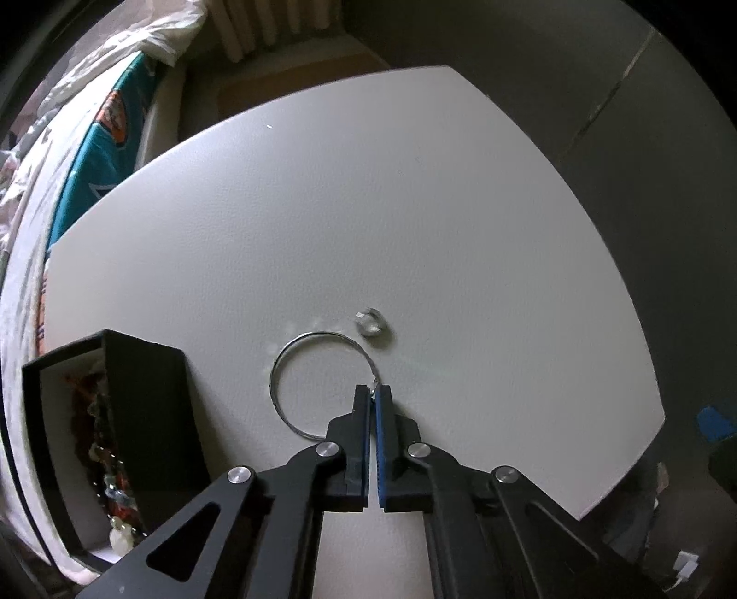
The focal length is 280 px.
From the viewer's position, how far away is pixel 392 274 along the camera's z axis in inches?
5.27

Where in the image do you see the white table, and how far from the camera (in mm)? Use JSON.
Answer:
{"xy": [415, 208], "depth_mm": 142}

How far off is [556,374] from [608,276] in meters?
0.08

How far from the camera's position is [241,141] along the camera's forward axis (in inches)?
6.02

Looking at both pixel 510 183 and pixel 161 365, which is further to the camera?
pixel 510 183

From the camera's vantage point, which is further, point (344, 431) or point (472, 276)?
point (472, 276)

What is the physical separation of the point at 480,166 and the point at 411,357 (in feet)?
0.41

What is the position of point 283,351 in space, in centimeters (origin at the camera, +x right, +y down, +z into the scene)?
(-4.0, 1.4, 12.5)

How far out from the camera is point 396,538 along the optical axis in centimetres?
10.5

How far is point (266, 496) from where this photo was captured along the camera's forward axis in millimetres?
61

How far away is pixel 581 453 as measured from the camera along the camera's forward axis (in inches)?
4.43

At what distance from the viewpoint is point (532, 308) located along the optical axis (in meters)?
0.13

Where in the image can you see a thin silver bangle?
(323, 333)

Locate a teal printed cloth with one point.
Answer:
[102,152]

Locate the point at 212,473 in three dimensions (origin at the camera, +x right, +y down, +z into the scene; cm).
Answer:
(-7.9, 7.6, 11.0)

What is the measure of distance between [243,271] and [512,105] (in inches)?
27.08

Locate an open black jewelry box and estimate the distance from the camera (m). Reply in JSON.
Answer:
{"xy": [138, 392], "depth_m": 0.080}

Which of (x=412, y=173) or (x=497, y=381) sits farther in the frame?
(x=412, y=173)

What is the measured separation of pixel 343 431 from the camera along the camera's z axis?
0.297ft

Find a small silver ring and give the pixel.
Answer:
(371, 324)

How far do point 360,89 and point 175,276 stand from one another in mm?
187

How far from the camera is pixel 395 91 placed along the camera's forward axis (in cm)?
16.6
